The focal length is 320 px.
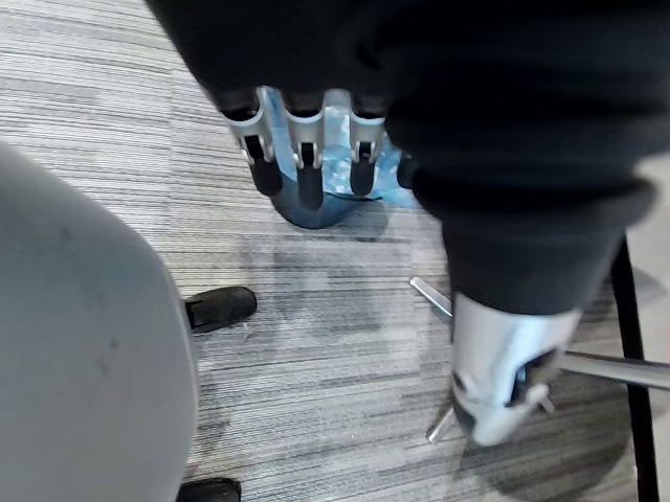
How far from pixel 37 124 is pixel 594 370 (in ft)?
2.947

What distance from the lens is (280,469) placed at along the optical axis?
51.7 cm

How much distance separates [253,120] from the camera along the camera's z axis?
0.384ft

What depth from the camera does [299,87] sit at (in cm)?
6.5

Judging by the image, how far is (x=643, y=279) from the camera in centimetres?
71.9

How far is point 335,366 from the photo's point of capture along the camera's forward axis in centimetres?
56.9

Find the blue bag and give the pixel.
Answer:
[337,173]

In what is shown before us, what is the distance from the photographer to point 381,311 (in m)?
0.612

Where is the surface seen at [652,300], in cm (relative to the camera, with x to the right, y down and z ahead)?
(68.2, 9.4, 69.6)

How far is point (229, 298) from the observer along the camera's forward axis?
1.642 ft

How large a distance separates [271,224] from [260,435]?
35.5cm

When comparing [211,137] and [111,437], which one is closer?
[111,437]

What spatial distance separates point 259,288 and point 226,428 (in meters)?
0.226

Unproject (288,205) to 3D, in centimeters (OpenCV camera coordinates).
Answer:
(-9.3, -8.8, 52.0)

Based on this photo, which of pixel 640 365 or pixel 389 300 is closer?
pixel 640 365

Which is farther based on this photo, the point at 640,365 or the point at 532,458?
the point at 532,458

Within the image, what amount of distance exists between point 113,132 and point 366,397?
61.9 cm

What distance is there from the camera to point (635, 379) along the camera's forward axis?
0.401 meters
